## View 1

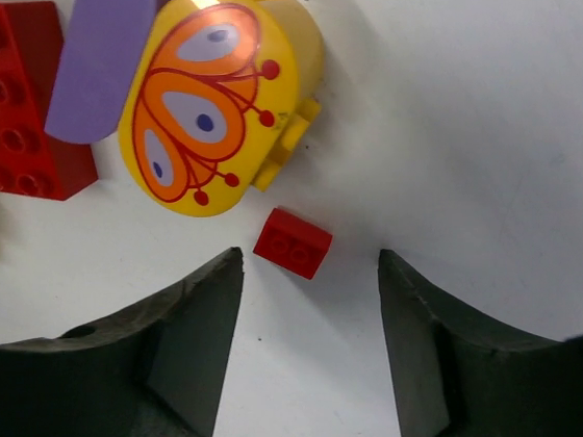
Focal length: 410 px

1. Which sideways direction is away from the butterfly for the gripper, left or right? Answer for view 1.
Right.
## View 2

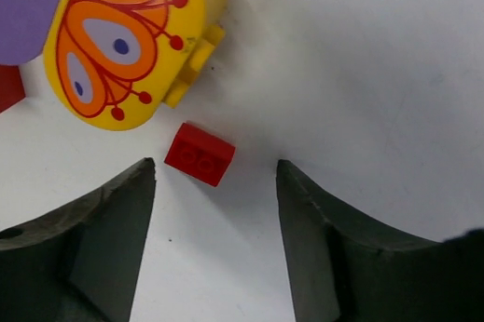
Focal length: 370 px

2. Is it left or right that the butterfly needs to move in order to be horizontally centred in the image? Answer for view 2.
Right.
